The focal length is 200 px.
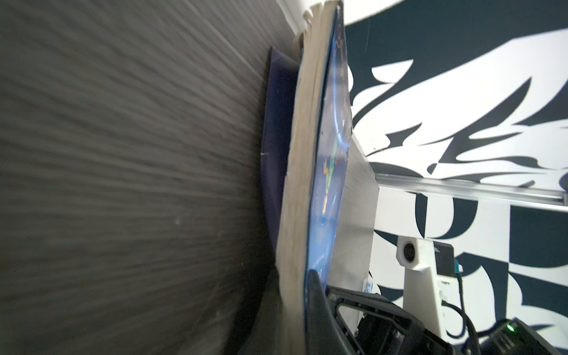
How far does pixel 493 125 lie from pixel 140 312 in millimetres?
387

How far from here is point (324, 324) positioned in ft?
0.21

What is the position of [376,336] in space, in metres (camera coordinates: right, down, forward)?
(0.081, 0.148, 0.188)

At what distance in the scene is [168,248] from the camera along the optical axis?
6.5cm

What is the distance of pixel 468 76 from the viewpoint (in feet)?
0.63

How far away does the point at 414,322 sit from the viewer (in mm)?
175

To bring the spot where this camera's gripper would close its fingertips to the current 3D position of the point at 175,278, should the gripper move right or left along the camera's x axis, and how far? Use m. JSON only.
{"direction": "left", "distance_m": 0.039}

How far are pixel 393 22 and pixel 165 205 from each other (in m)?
0.19

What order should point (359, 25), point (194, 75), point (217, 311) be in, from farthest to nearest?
1. point (359, 25)
2. point (217, 311)
3. point (194, 75)

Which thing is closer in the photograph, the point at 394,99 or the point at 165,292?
the point at 165,292

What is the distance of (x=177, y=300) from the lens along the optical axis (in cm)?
7.0

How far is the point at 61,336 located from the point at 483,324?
720 millimetres

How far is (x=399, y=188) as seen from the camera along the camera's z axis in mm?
606

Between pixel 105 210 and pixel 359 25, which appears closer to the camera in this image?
pixel 105 210

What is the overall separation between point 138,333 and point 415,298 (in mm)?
242

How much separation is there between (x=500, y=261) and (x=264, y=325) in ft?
2.22

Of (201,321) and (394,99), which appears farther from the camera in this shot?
(394,99)

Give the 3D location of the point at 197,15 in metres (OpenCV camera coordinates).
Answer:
(-0.031, -0.047, 0.065)

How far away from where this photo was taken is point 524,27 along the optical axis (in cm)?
14.2

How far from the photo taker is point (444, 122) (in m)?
0.28

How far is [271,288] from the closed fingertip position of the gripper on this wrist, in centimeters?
1.9

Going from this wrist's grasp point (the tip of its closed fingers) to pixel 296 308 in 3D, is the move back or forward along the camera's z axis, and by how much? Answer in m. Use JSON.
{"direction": "back", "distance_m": 0.022}

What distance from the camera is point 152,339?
0.06 m

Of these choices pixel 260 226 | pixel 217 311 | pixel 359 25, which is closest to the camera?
pixel 217 311

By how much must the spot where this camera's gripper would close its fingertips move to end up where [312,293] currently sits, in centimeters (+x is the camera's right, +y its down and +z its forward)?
(0.9, -0.7, -1.8)

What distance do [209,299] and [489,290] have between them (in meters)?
0.68

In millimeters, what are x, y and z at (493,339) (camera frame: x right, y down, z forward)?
(194, 153, 191)
